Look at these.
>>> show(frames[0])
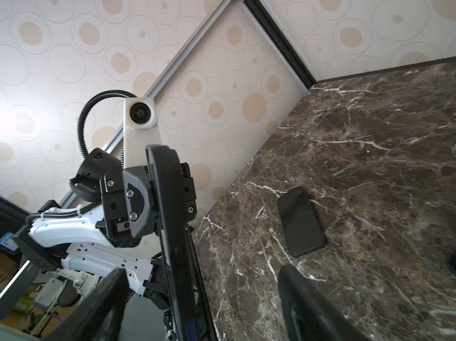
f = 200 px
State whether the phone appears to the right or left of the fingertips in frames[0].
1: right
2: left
1
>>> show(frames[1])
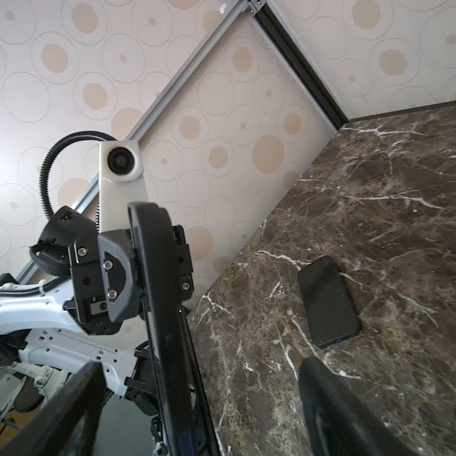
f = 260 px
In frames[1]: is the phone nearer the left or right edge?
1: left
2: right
2
